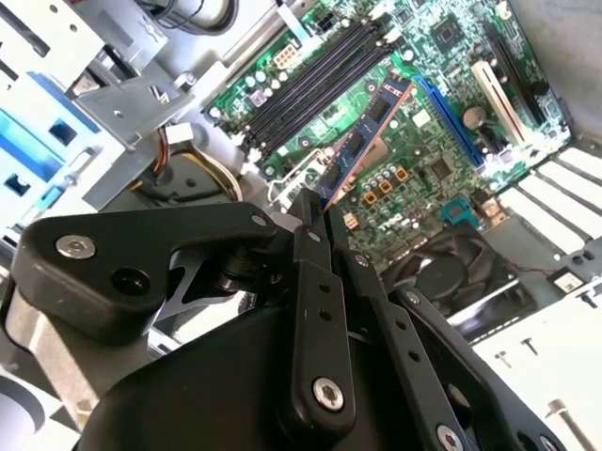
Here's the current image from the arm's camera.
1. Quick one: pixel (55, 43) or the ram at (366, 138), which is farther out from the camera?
pixel (55, 43)
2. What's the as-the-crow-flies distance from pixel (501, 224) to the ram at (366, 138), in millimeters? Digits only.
248
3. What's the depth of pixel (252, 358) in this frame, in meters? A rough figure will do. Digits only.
0.07
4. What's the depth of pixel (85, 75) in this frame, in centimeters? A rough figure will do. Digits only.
22
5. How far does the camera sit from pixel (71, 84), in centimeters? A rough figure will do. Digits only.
18
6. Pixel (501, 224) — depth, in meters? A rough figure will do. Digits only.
0.34
